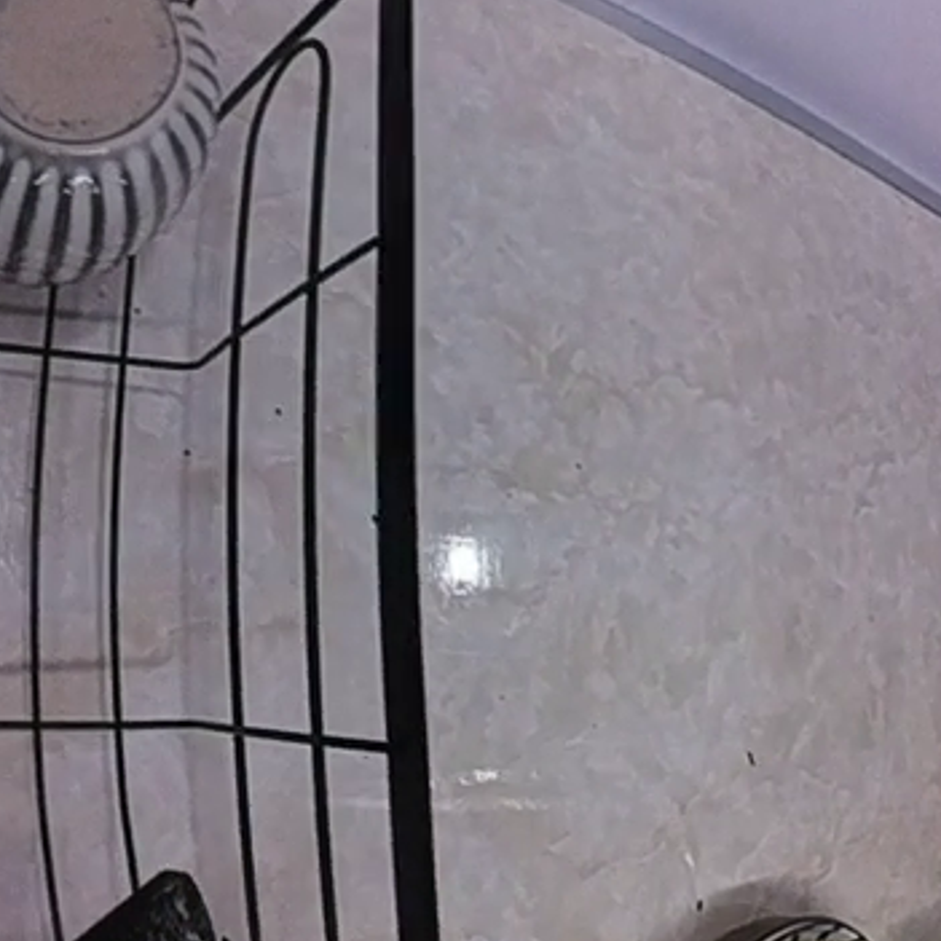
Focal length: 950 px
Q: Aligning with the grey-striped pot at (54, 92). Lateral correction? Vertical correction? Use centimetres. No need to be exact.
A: 14 to the left and 8 up
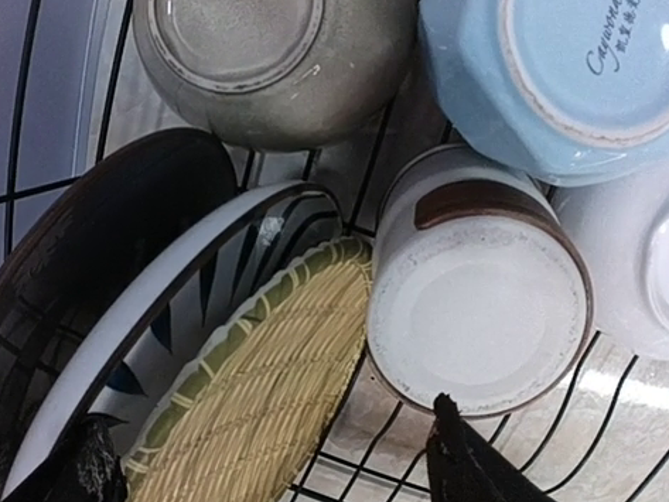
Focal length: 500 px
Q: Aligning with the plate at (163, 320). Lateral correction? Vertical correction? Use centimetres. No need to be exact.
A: 2 to the left and 1 up
